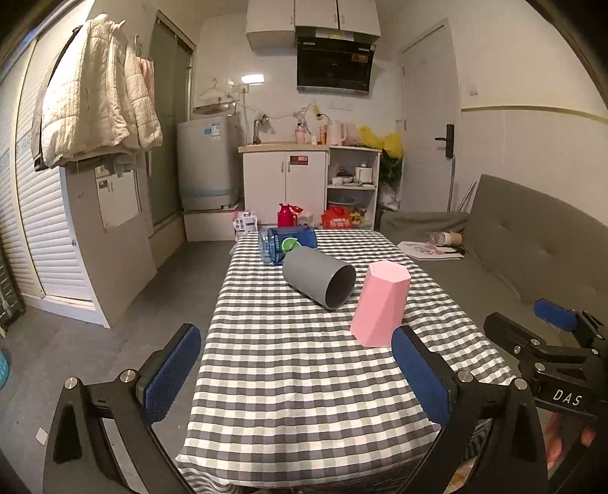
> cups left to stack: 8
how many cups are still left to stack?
There are 8 cups left to stack.
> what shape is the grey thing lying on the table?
It's a cylinder, open at the end facing the right.
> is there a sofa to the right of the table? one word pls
Yes
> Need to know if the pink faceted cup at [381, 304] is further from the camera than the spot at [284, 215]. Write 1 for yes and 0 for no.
0
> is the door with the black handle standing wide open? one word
No
